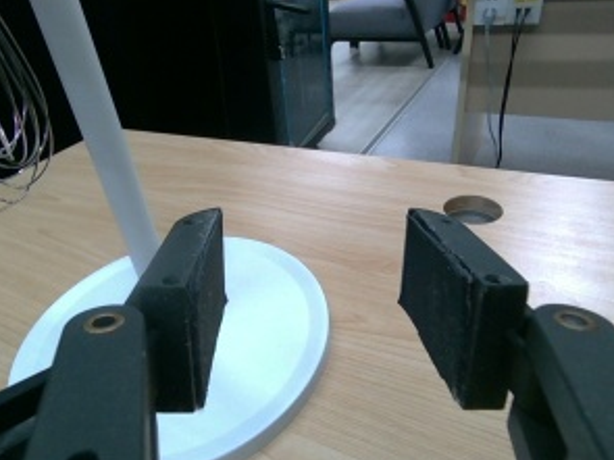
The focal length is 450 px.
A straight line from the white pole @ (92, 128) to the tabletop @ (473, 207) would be 32.9cm long.
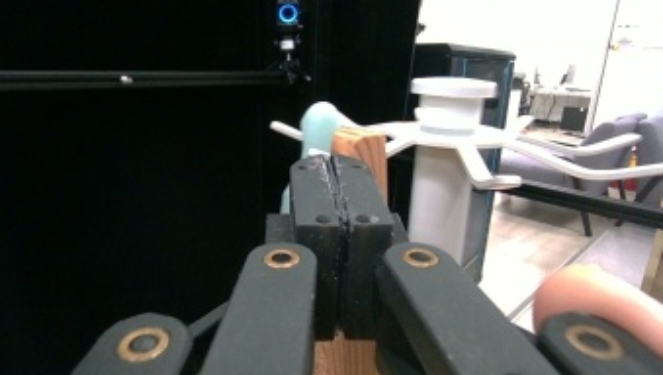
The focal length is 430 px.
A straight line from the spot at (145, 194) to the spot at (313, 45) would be 69.4cm long.
